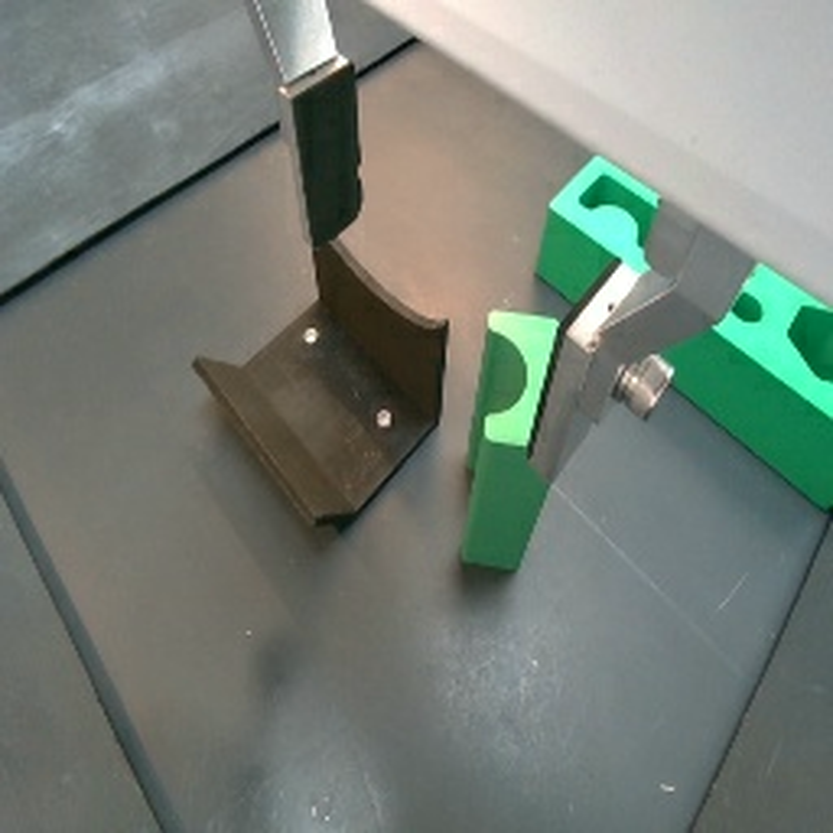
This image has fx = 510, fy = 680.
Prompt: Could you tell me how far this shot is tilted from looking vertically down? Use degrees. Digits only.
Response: 35

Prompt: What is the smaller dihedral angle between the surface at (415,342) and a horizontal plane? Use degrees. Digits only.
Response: 89

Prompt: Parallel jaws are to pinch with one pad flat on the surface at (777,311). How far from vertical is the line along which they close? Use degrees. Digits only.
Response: 0

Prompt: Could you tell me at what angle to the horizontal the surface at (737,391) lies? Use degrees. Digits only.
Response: 89

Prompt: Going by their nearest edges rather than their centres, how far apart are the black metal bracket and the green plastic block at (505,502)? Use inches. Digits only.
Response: 1

